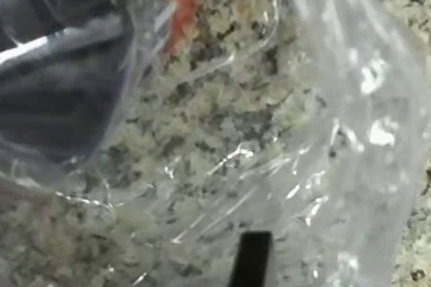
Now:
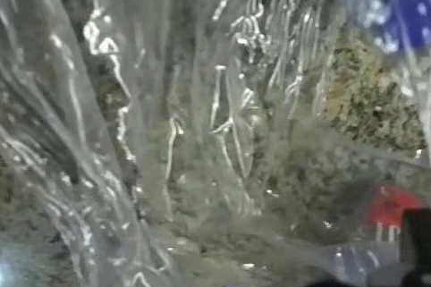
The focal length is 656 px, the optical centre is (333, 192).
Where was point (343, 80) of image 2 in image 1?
out of view
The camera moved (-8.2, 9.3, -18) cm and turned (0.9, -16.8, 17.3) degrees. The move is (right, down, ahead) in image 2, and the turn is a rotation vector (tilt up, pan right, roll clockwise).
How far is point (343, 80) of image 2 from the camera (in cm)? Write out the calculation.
Match in image 1: out of view, so can't triangulate
Depth ≈ 49.5 cm
